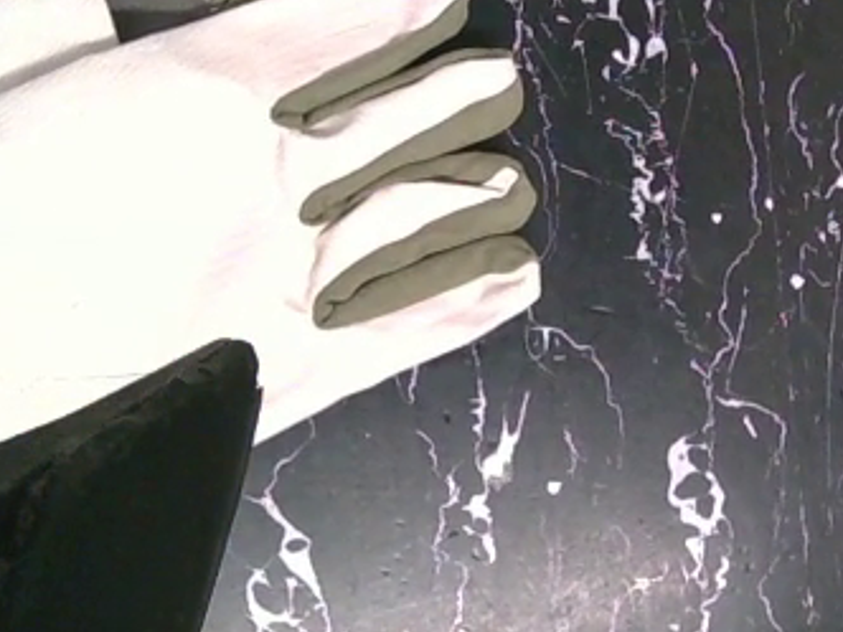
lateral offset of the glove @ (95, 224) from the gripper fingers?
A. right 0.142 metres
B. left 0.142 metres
B. left 0.142 metres
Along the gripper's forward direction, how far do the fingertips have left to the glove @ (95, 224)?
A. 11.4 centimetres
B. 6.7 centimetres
A. 11.4 centimetres
